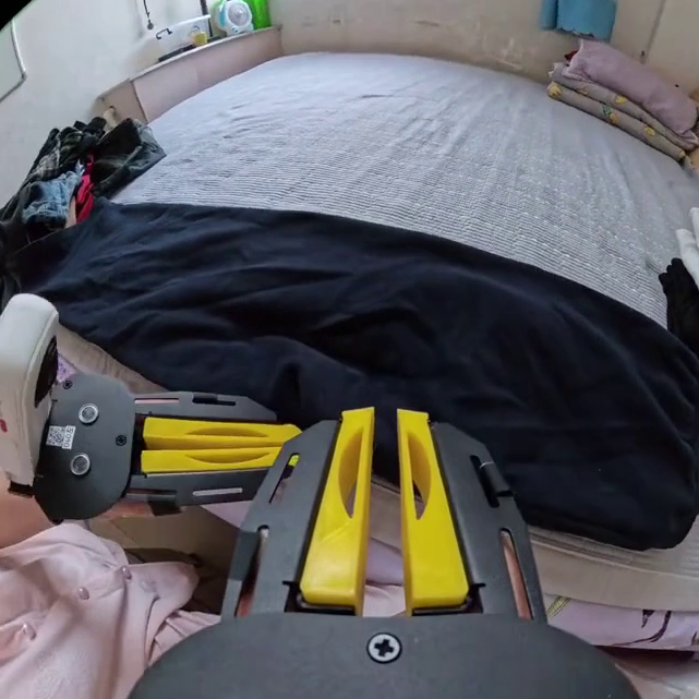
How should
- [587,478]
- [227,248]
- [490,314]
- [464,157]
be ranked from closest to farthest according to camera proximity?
[587,478] → [490,314] → [227,248] → [464,157]

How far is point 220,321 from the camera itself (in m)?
0.34

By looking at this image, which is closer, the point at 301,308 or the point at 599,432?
the point at 599,432

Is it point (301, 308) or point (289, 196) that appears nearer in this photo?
point (301, 308)

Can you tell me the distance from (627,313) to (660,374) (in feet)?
0.24

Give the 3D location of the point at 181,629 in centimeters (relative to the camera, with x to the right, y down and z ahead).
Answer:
(-22.7, 32.4, 24.4)

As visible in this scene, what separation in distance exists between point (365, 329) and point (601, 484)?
0.884ft

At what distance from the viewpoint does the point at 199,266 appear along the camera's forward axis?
400 millimetres

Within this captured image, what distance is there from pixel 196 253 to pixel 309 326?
0.760 feet

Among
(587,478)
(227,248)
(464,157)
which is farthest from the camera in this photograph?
(464,157)

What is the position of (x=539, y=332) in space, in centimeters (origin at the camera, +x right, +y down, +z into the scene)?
(17.6, -2.3, 25.5)

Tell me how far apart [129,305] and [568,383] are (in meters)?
0.54

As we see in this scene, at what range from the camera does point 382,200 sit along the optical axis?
1.567 ft

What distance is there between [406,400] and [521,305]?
148 mm

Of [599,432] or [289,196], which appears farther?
[289,196]

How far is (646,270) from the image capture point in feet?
1.23

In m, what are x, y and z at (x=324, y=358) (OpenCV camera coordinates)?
(-0.025, 0.008, 0.300)

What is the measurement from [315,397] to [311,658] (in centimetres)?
24.2

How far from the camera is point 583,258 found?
0.39m

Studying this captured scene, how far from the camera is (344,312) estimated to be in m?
0.32

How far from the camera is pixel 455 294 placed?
295 millimetres

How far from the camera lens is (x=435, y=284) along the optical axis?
30.9 centimetres

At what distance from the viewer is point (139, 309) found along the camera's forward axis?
379mm
